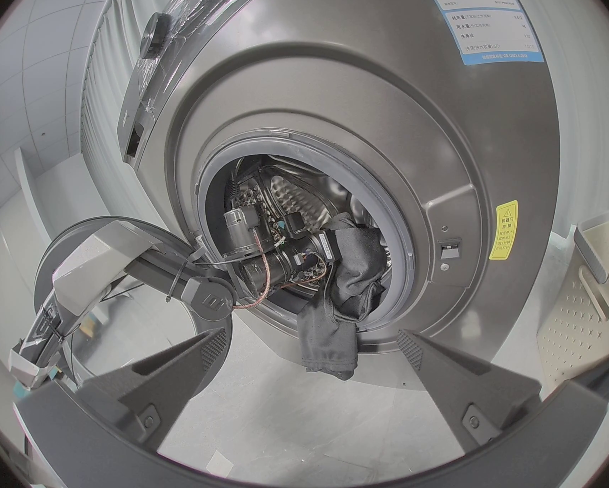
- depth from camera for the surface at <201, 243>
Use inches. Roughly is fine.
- Seen from the camera, the surface at <201, 243> lies at a depth of 13 inches.
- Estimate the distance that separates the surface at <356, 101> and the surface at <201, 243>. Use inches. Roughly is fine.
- The actual distance between the surface at <356, 101> and the surface at <201, 243> is close to 14 inches.
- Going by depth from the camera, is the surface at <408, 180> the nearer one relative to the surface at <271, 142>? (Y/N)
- Y.
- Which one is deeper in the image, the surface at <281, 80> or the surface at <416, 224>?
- Given the surface at <416, 224> and the surface at <281, 80>, the farther one from the lens is the surface at <416, 224>.
